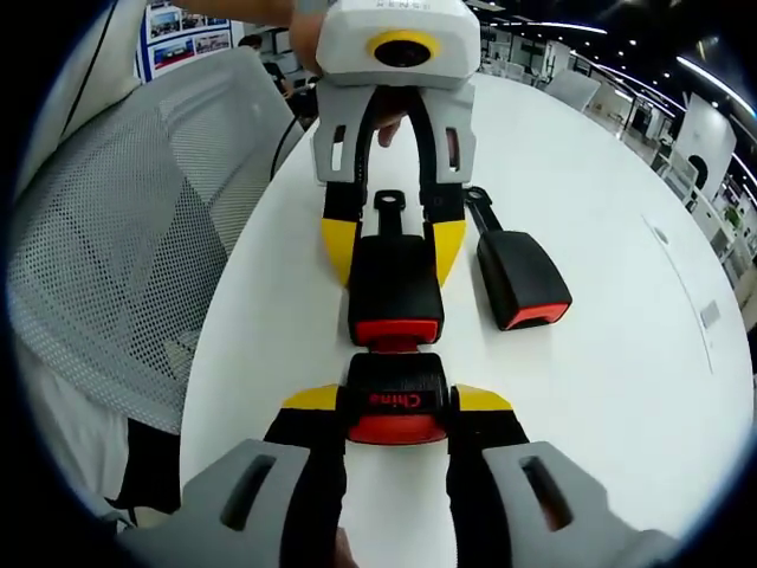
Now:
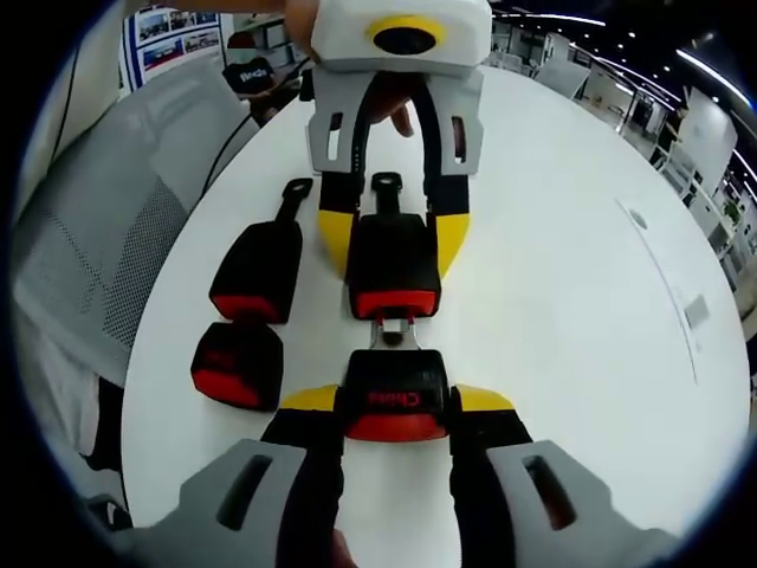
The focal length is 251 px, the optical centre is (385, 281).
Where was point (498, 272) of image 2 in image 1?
[579, 287]
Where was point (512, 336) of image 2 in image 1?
[597, 339]
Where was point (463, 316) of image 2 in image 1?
[566, 325]
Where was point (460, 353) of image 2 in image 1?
[570, 355]
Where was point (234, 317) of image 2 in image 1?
[382, 342]
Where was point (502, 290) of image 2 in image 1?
[584, 302]
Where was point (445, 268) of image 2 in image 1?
moved
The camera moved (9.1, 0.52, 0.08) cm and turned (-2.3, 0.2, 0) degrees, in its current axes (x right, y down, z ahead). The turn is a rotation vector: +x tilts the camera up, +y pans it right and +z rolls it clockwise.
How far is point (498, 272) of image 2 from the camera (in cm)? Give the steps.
Same point in image 1: (579, 287)
Lens distortion: too large to triangulate
Depth: about 18.1 cm
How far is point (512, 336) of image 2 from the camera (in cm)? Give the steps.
Same point in image 1: (597, 339)
Lens distortion: too large to triangulate
Depth: about 15.1 cm
